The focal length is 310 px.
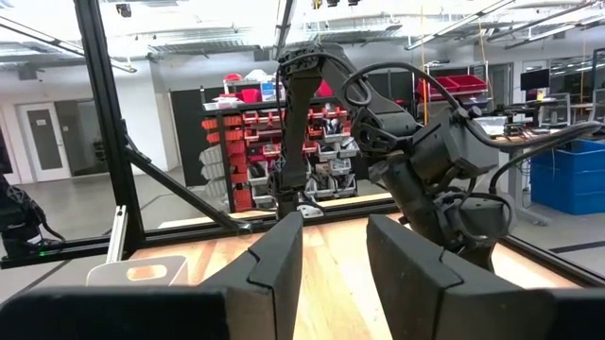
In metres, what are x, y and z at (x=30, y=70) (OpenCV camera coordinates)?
(-4.108, -1.495, 4.529)

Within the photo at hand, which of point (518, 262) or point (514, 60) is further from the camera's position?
point (514, 60)

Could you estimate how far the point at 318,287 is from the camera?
471 millimetres

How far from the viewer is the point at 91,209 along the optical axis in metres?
3.58

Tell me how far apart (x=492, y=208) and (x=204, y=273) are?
1.532ft

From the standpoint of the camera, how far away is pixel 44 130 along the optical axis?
461.7cm

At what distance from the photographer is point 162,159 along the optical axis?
16.123 ft

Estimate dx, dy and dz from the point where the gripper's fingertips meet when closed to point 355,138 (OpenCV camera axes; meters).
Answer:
(0.058, -0.061, 0.300)

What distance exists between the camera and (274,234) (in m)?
0.08

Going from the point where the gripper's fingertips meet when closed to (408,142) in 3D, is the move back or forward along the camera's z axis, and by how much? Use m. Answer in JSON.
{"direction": "forward", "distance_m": 0.255}

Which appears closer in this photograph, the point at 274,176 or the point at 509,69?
the point at 274,176

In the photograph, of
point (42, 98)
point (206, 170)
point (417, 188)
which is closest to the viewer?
point (417, 188)

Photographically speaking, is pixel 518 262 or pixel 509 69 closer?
pixel 518 262

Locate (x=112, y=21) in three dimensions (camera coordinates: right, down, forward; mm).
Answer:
(-2611, -2017, 4090)

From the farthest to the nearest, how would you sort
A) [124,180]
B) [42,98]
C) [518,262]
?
[42,98], [124,180], [518,262]

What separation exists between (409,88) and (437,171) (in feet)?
15.54

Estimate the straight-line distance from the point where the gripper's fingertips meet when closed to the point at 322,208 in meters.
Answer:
0.67

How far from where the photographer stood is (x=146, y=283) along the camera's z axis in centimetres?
44.0

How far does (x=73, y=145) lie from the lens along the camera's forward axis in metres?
4.70

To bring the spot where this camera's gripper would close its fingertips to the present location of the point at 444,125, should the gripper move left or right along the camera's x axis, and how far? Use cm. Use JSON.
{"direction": "right", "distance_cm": 13.7}

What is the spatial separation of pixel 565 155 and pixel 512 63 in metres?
3.14

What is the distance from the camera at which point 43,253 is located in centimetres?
68.0

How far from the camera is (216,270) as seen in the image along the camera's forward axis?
1.830ft

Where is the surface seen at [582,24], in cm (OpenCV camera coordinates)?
(427.4, -224.5, 465.6)

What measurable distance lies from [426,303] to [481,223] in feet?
1.03

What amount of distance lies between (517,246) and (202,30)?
5.12 meters

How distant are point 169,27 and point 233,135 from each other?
2925mm
